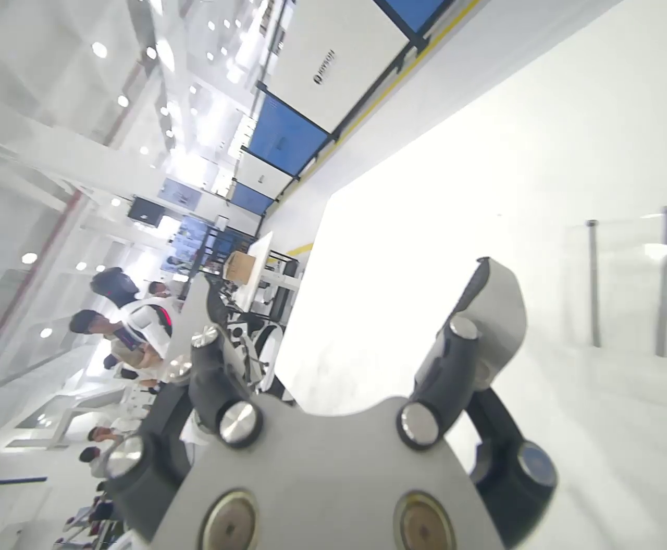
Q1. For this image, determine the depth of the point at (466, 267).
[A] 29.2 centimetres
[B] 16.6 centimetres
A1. [A]

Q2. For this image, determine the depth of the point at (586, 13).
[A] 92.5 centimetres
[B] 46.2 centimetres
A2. [A]

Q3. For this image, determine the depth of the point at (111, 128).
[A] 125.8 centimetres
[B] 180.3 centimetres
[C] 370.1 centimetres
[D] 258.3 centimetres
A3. [C]

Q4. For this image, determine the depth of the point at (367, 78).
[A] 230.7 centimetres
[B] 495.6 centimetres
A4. [A]

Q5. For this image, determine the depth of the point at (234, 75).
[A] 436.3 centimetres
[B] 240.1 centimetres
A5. [A]

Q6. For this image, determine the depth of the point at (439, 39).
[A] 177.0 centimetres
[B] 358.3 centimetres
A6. [A]

